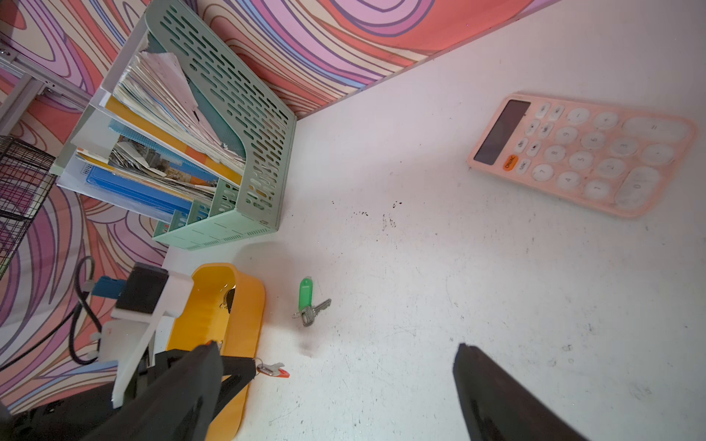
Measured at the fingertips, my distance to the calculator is 27 centimetres.
